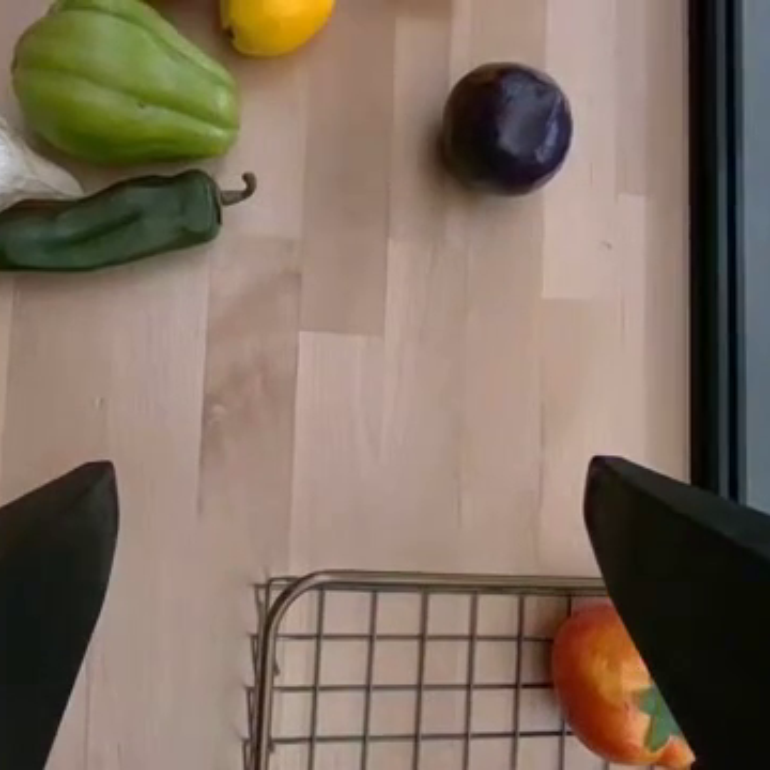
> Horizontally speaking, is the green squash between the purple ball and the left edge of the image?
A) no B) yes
B) yes
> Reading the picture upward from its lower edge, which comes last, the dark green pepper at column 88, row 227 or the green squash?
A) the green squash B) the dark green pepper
A) the green squash
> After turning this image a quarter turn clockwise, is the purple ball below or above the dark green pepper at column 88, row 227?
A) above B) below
B) below
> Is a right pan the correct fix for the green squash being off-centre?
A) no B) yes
A) no
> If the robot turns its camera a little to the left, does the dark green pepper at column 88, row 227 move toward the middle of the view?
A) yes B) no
A) yes
